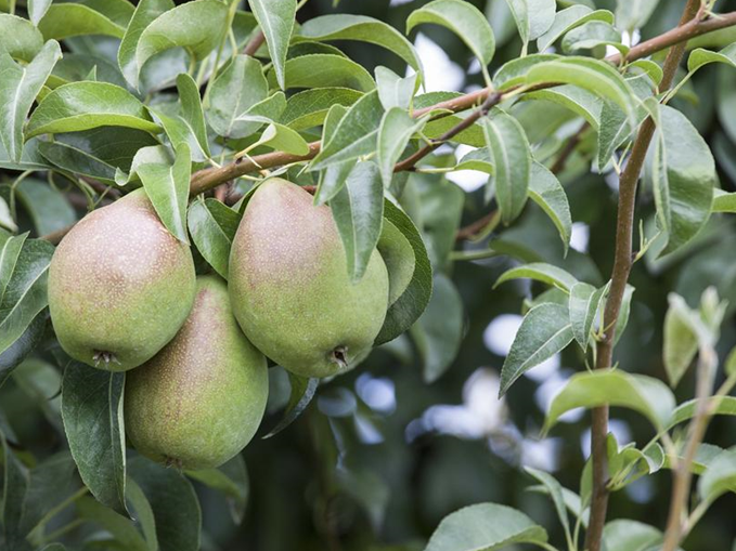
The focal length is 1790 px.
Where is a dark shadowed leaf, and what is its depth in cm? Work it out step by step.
Location: (95, 429)
Opposite edges: (85, 364), (110, 507)
Span in the image = √((110 - 85)² + (507 - 364)²) = 145 px
True span ≈ 6.7 cm
Depth = focal length × true span / span in the image = 1790 × 6.7 / 145 = 82.7 cm
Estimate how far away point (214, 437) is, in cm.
78.1
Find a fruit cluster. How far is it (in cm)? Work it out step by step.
Location: (210, 318)
Opposite edges: (57, 338), (389, 292)
Span in the image = √((389 - 57)² + (338 - 292)²) = 335 px
True span ≈ 14.5 cm
Depth = focal length × true span / span in the image = 1790 × 14.5 / 335 = 77.5 cm
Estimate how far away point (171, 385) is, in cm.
78.4
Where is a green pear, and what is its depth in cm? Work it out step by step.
Location: (301, 284)
Opposite edges: (256, 188), (343, 368)
Span in the image = √((343 - 256)² + (368 - 188)²) = 200 px
True span ≈ 8.6 cm
Depth = focal length × true span / span in the image = 1790 × 8.6 / 200 = 77.0 cm
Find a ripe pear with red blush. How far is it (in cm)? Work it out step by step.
Location: (119, 285)
Opposite edges: (100, 367), (143, 192)
Span in the image = √((143 - 100)² + (367 - 192)²) = 180 px
True span ≈ 7.7 cm
Depth = focal length × true span / span in the image = 1790 × 7.7 / 180 = 76.6 cm
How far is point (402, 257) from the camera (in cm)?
82.3
